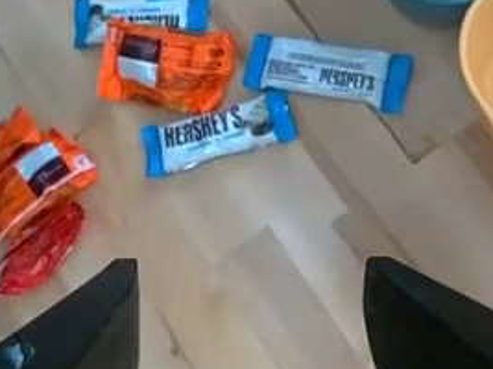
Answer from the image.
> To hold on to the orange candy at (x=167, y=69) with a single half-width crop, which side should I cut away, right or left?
right
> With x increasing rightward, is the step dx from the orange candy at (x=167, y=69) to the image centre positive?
yes
